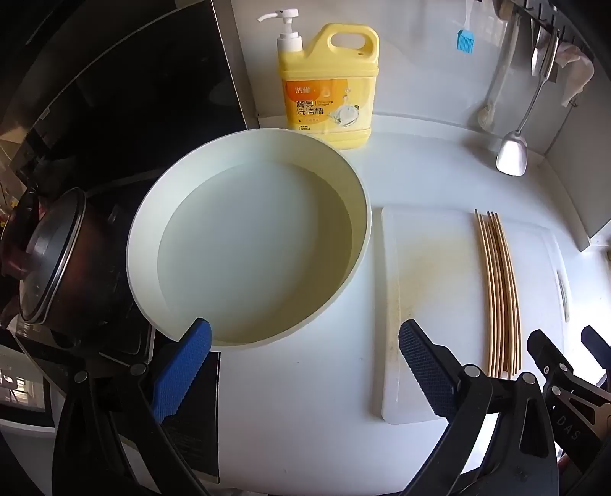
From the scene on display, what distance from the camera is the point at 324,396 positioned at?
0.217 m

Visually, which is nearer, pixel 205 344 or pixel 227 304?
pixel 205 344

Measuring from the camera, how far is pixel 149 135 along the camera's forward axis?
1.028 feet

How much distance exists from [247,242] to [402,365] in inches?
8.93

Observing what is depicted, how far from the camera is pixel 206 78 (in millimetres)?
239

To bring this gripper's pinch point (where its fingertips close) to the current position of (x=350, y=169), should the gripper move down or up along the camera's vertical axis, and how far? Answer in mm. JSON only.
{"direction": "up", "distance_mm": 131}

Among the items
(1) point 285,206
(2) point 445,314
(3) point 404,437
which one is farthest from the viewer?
(1) point 285,206

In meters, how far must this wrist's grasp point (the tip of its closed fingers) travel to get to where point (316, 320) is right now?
0.130

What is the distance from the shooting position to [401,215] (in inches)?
11.54

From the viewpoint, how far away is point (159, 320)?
0.640 ft

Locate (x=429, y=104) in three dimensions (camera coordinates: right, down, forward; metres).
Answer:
(0.236, -0.288, 0.333)

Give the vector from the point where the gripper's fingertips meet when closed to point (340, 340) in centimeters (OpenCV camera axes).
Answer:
(3.8, 5.8, 11.1)

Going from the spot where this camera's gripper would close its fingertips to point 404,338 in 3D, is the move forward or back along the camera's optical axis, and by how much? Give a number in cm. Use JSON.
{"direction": "back", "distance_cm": 3.3}

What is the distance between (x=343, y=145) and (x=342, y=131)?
3.4cm

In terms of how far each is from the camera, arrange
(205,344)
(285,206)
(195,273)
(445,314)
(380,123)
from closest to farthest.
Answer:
(205,344), (445,314), (195,273), (285,206), (380,123)

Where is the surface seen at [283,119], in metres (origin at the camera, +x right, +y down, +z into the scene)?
(-0.041, -0.254, 0.385)

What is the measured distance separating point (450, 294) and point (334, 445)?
0.219 metres

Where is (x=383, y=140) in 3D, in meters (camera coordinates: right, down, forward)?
(0.145, -0.214, 0.383)

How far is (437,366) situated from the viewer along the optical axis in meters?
0.068

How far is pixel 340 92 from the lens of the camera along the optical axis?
266 mm

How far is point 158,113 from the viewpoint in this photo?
278 mm

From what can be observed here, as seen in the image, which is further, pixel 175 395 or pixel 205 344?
pixel 205 344

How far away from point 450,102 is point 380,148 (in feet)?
0.618

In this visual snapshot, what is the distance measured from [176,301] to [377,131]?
443 millimetres

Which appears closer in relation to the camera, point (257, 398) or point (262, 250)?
point (257, 398)

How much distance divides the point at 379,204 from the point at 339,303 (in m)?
0.153

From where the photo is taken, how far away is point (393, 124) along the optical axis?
0.378m
